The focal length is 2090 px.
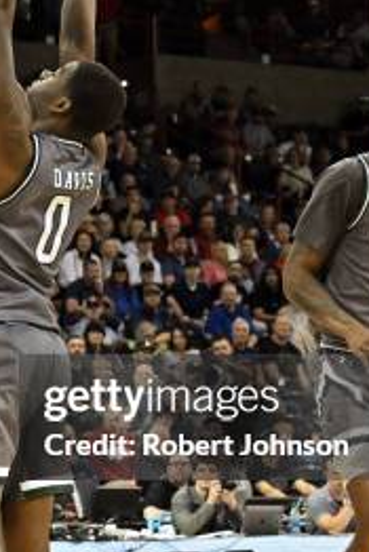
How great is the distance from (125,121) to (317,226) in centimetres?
1938

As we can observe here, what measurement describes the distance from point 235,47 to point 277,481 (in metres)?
14.8

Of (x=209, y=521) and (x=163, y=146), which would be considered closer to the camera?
(x=209, y=521)

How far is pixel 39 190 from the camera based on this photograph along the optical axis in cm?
593

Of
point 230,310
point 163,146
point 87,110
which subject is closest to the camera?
point 87,110

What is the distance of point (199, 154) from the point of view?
25748mm

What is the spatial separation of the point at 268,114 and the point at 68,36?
20892 millimetres

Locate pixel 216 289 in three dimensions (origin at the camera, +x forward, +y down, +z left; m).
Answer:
(21.02, 0.14, -0.32)

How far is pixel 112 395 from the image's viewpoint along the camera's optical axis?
17.0m

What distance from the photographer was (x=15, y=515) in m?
6.00

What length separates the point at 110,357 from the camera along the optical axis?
1762 centimetres

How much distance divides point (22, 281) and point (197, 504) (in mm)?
9539

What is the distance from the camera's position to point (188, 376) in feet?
57.9

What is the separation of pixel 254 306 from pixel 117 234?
1.78m

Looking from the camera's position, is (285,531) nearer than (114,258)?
Yes

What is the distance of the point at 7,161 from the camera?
584cm

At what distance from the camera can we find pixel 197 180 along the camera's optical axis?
24.2 meters

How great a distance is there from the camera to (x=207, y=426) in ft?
54.4

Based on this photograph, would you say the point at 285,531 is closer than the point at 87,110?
No

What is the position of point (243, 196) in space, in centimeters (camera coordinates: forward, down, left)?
(2458, -93, -70)

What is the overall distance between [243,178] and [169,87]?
327cm

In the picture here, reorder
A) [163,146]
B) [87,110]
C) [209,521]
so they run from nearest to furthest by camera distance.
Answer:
[87,110], [209,521], [163,146]

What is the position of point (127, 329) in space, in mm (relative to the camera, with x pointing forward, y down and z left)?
(19617, 505, 535)
